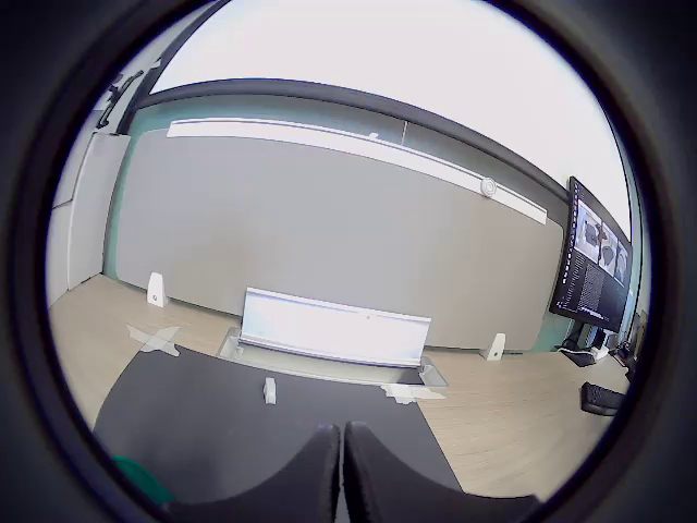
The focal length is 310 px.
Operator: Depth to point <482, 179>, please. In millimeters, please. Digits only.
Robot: 495
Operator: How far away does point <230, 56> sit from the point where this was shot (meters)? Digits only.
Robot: 0.381
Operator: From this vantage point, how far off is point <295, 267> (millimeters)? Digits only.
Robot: 487
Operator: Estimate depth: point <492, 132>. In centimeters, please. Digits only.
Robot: 47.0
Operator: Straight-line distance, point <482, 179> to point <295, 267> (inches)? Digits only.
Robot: 14.5
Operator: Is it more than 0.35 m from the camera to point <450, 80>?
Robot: Yes.
